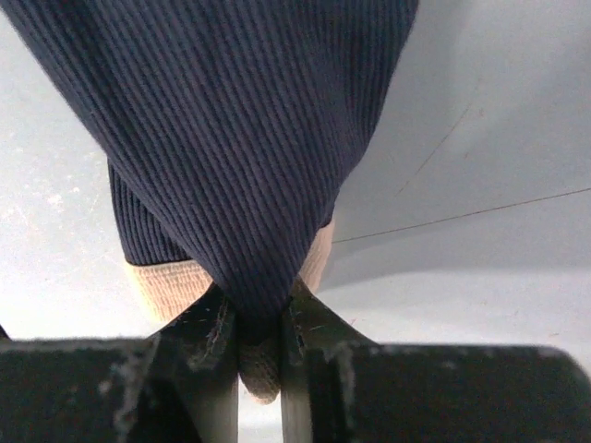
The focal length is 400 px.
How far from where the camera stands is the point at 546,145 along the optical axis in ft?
0.414

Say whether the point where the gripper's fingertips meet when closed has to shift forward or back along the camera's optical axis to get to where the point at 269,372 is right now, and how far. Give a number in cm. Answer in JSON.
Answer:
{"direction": "back", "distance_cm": 3.5}

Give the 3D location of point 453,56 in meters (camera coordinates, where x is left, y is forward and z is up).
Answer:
(-0.044, 0.116, 0.047)

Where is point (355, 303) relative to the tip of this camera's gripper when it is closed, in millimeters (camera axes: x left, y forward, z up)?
(-37, 13, -15)

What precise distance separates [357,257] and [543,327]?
7.7 cm

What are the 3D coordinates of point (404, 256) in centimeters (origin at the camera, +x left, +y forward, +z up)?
(-4.0, 14.9, -1.3)

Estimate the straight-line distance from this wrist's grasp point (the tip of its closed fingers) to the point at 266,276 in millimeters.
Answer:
45

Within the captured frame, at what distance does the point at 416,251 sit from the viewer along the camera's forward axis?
148 mm

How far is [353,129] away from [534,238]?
7.8cm

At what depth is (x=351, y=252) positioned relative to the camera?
150 mm

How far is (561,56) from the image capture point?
11.4cm

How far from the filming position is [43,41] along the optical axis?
83 millimetres

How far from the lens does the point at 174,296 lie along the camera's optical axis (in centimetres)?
14.0

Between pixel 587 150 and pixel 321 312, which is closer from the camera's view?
pixel 321 312

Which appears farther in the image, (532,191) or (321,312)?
(532,191)

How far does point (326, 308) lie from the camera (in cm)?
9.8

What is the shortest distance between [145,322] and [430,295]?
0.125m

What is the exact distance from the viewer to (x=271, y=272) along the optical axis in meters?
0.104

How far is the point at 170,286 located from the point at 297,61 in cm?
8.8

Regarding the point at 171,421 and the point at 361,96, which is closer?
the point at 171,421

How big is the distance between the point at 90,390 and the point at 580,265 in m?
0.162

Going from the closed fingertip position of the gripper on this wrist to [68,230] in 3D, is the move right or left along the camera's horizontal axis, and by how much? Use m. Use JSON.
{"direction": "left", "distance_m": 0.081}

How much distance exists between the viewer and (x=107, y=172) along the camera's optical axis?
0.143 m

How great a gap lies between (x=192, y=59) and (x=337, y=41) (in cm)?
3.7

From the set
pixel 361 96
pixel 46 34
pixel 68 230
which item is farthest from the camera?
pixel 68 230

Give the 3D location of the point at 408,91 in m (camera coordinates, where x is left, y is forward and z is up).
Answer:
(-0.033, 0.121, 0.039)

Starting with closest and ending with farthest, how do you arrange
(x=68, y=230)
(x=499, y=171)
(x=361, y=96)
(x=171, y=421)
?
1. (x=171, y=421)
2. (x=361, y=96)
3. (x=499, y=171)
4. (x=68, y=230)
